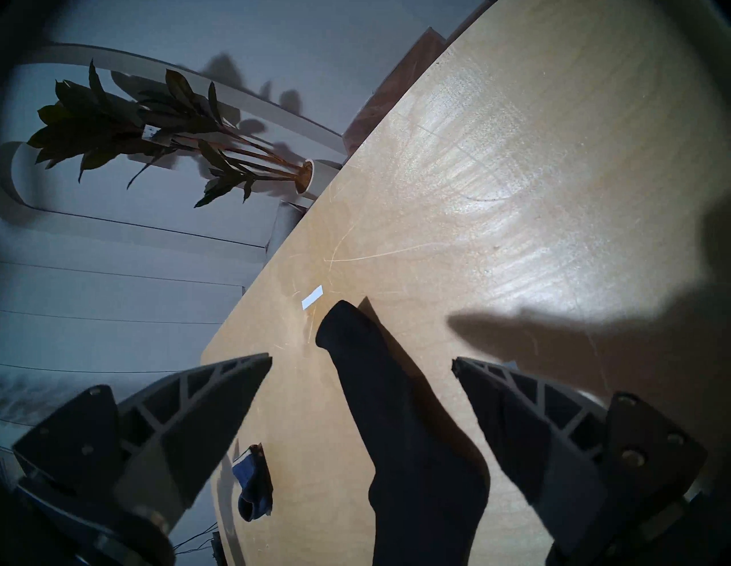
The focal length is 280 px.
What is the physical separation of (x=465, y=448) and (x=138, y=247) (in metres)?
2.441

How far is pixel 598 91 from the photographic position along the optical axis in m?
0.109

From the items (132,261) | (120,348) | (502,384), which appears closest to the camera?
(502,384)

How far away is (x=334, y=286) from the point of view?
27.0 cm

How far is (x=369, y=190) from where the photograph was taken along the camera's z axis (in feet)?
0.796

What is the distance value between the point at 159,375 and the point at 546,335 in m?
2.520

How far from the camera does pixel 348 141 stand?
1655 mm

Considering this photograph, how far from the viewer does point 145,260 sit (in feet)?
6.541

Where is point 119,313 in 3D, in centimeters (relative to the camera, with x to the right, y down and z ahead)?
(-188.7, 24.3, 191.6)

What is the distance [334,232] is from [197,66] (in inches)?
60.09

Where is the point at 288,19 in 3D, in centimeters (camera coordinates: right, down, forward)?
(-33.3, -120.2, 106.6)

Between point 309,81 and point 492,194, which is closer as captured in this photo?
point 492,194

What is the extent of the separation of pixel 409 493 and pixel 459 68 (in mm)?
295

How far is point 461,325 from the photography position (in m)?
0.165

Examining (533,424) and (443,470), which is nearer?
(533,424)

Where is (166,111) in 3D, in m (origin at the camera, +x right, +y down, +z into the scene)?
(-0.867, -0.760, 1.067)

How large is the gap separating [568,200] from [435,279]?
88mm

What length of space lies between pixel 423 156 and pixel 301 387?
260mm

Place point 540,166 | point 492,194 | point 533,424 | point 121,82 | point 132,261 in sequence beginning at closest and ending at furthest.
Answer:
point 533,424 → point 540,166 → point 492,194 → point 121,82 → point 132,261

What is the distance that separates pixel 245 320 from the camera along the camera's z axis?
0.472 m

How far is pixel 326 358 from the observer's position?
0.886 feet

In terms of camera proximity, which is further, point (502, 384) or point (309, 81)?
point (309, 81)

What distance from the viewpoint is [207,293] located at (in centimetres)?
244.7
